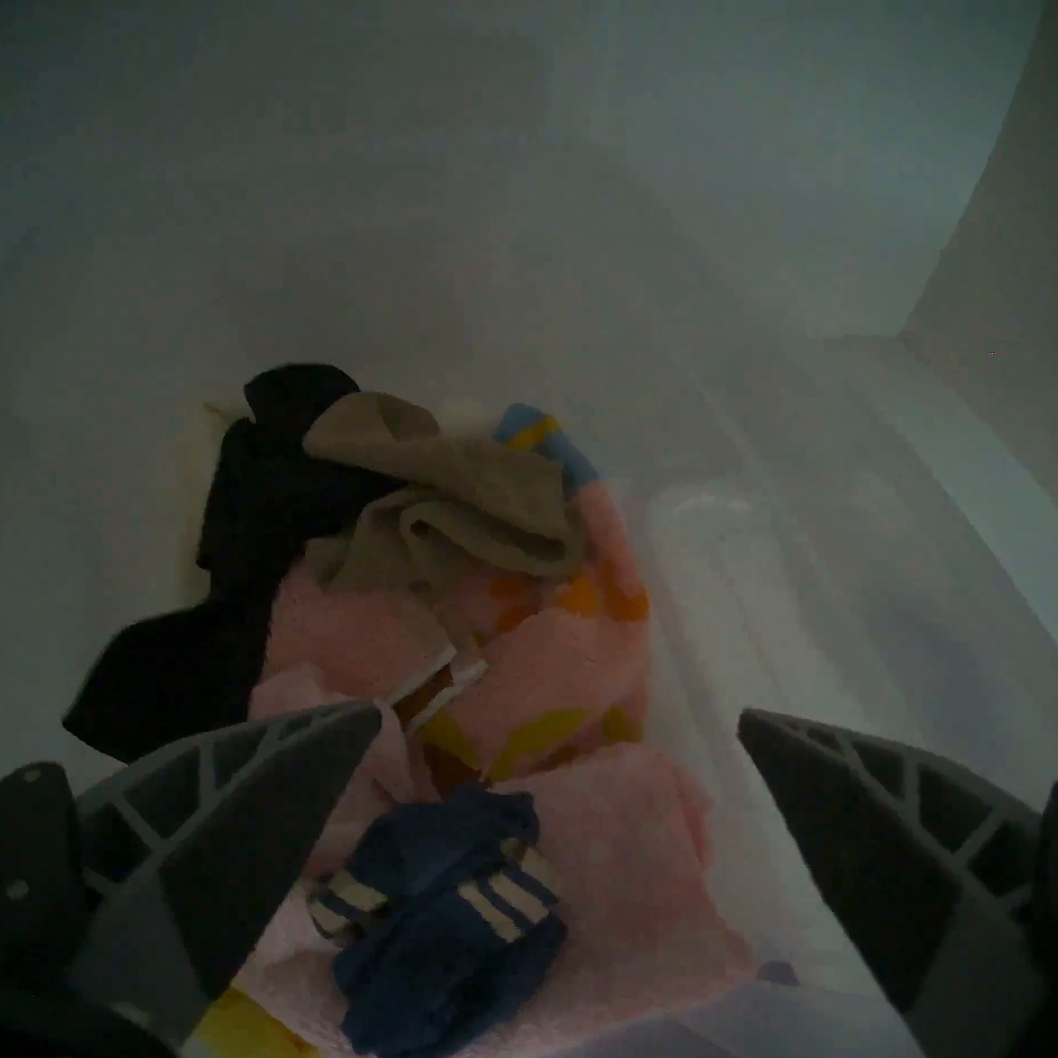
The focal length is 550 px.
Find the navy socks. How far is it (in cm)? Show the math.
Position in the image: (448, 924)
Edges: (407, 804), (472, 1040)
Span in pixels = √((472 - 407)² + (1040 - 804)²) = 245 px
True span ≈ 7.7 cm
Depth = focal length × true span / span in pixels = 550 × 7.7 / 245 = 17.3 cm
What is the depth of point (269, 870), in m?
0.074
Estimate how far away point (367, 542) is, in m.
0.247
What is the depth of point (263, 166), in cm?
34.4
